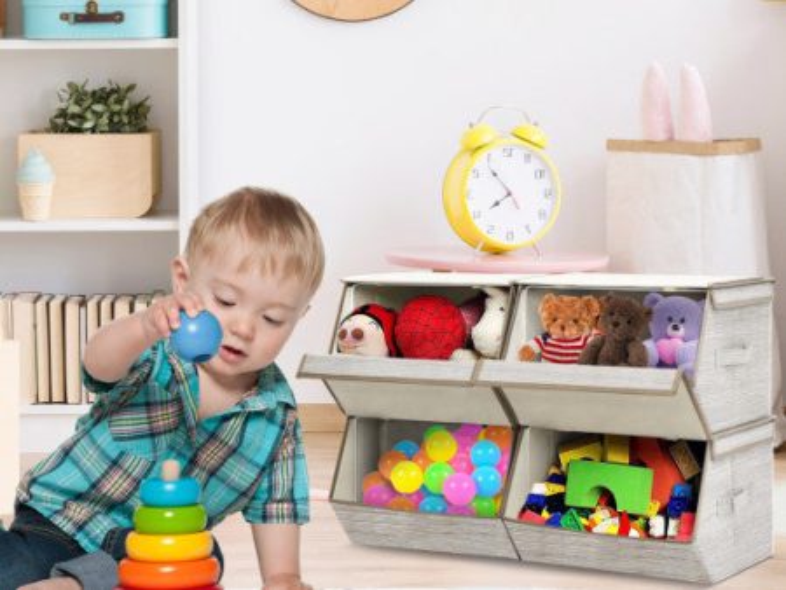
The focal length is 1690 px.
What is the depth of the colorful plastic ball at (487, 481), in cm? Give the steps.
Edge pixels: (487, 465), (487, 497)
True span ≈ 4.8 cm
Apparent span = 497 - 465 = 32 px
Depth = focal length · true span / apparent span = 1690 · 4.8 / 32 = 253.5 cm
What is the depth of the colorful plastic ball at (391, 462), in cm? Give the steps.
Edge pixels: (400, 452), (380, 473)
True span ≈ 4.5 cm
Apparent span = √((400 - 380)² + (473 - 452)²) = 29 px
Depth = focal length · true span / apparent span = 1690 · 4.5 / 29 = 262.2 cm
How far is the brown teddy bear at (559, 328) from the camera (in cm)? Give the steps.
Edge pixels: (519, 359), (598, 299)
True span ≈ 14.8 cm
Apparent span = √((598 - 519)² + (359 - 299)²) = 99 px
Depth = focal length · true span / apparent span = 1690 · 14.8 / 99 = 252.6 cm
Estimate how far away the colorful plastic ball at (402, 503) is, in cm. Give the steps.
Edge pixels: (388, 503), (417, 506)
True span ≈ 4.5 cm
Apparent span = √((417 - 388)² + (506 - 503)²) = 29 px
Depth = focal length · true span / apparent span = 1690 · 4.5 / 29 = 262.2 cm
